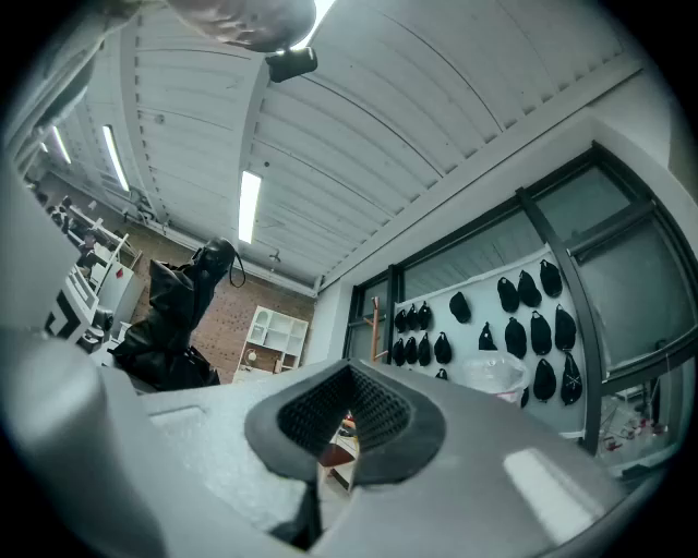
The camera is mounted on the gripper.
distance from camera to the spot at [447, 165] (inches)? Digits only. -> 48.4
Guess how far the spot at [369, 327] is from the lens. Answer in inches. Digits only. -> 87.6
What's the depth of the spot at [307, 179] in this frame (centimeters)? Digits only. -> 161.1
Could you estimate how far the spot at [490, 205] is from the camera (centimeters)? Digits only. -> 115.5
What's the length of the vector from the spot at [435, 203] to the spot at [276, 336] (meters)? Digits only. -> 3.131
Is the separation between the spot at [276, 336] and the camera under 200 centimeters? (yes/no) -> No
